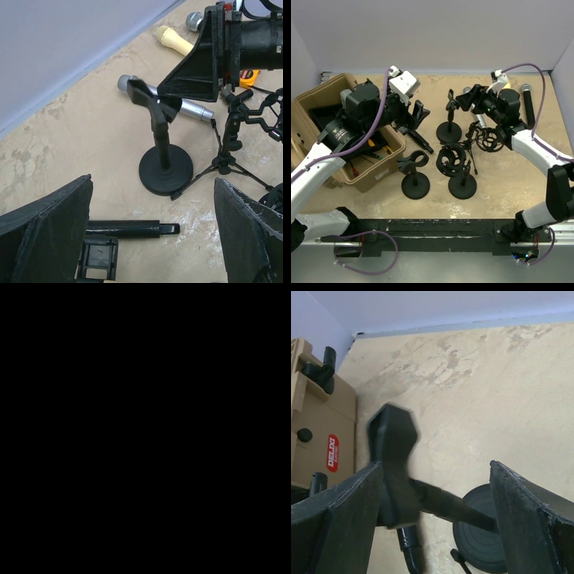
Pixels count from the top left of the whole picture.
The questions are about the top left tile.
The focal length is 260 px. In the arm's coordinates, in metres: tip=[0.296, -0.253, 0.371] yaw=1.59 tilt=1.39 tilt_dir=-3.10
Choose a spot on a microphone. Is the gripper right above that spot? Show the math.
Microphone: at (191, 107)
Spot straight below the gripper: (178, 260)
Error right in the image ≈ 0.036 m
Error up in the image ≈ 0.302 m
Image right, in the arm's axes = (cos(yaw), sin(yaw)) = (cos(1.59), sin(1.59)) = (-0.019, 1.000)
Image up, in the arm's axes = (-sin(yaw), cos(yaw)) = (-1.000, -0.019)
Move = error right * image right + error up * image up = 0.036 * (-0.019, 1.000) + 0.302 * (-1.000, -0.019) = (-0.303, 0.030) m
New position = tip + move = (0.296, -0.253) + (-0.303, 0.030) = (-0.007, -0.223) m
Length of the move = sqrt((-0.303)^2 + 0.030^2) = 0.304 m
Lined up (within 0.02 m)? 0.304 >= 0.02, so no
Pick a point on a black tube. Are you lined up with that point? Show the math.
Black tube: at (124, 228)
Spot straight below the gripper: (178, 260)
Error right in the image ≈ -0.092 m
Error up in the image ≈ 0.048 m
Image right, in the arm's axes = (cos(yaw), sin(yaw)) = (cos(1.59), sin(1.59)) = (-0.019, 1.000)
Image up, in the arm's axes = (-sin(yaw), cos(yaw)) = (-1.000, -0.019)
Move = error right * image right + error up * image up = -0.092 * (-0.019, 1.000) + 0.048 * (-1.000, -0.019) = (-0.046, -0.093) m
New position = tip + move = (0.296, -0.253) + (-0.046, -0.093) = (0.250, -0.346) m
Length of the move = sqrt((-0.046)^2 + (-0.093)^2) = 0.104 m
Lined up (within 0.02 m)? 0.104 >= 0.02, so no
